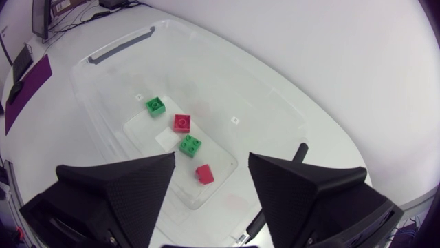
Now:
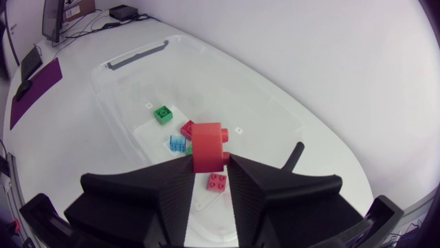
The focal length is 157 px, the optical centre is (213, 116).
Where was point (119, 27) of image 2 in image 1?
[109, 16]
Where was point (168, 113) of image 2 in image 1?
[161, 105]
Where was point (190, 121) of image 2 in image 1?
[184, 113]
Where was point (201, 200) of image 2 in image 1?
[195, 197]
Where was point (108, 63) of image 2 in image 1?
[89, 58]
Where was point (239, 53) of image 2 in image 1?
[235, 37]
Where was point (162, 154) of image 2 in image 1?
[154, 149]
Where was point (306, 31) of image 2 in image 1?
[307, 15]
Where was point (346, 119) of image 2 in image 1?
[347, 108]
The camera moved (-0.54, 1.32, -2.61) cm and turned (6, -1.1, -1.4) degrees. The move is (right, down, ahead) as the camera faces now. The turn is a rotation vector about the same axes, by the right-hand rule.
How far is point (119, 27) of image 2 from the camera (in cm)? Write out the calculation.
Same point in image 1: (109, 16)
Lens distortion: too large to triangulate
Estimated depth ≈ 62.7 cm
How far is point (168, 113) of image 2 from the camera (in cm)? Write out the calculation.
Same point in image 1: (161, 105)
Lens distortion: small
Without the rotation = (161, 105) rotated by (-6, 1.1, 1.4) degrees = (165, 120)
Parallax in y = 120 - 113 = 7 px, too small to triangulate
Estimated depth ≈ 35.0 cm
